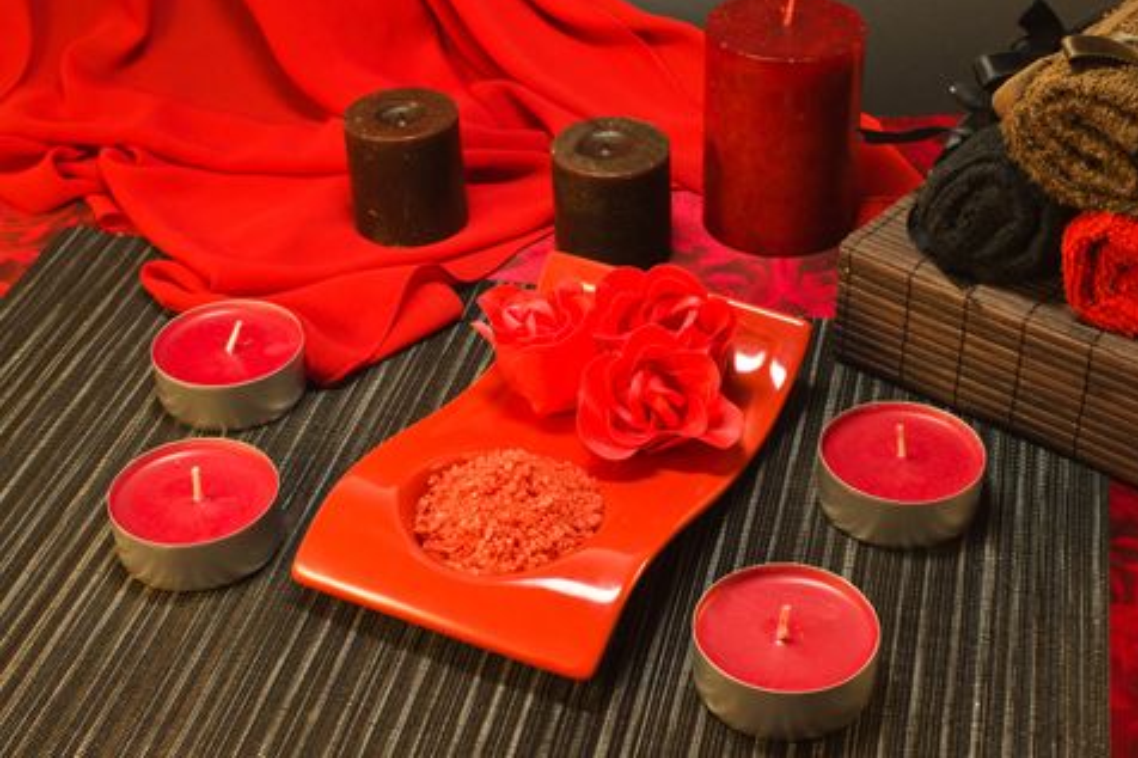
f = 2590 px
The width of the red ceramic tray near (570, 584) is 11 cm.
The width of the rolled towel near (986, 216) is 6 cm.
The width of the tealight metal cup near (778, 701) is 6 cm.
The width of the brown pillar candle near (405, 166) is 5 cm.
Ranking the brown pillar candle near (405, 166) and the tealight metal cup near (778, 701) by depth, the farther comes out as the brown pillar candle.
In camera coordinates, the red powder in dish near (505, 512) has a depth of 90 cm.
